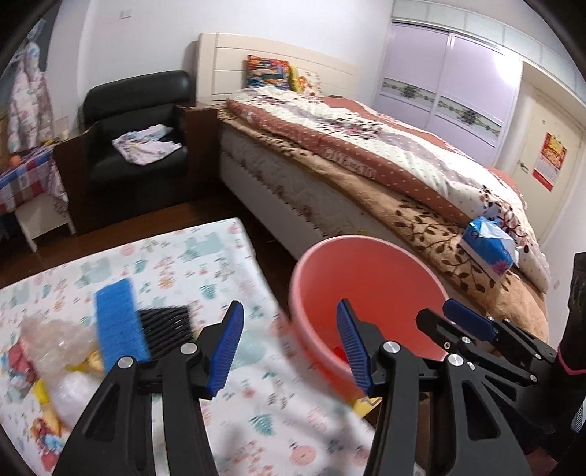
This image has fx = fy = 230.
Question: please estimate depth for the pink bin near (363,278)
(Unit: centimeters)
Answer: The pink bin near (363,278) sits about 35.4 cm away.

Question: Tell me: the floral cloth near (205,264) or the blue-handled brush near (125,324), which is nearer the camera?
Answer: The blue-handled brush, I think.

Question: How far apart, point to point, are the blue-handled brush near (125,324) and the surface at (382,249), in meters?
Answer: roughly 0.345 m

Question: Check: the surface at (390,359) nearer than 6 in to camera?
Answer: yes

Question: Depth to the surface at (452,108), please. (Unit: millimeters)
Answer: The depth is 1663 mm.

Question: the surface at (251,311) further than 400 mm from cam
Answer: no

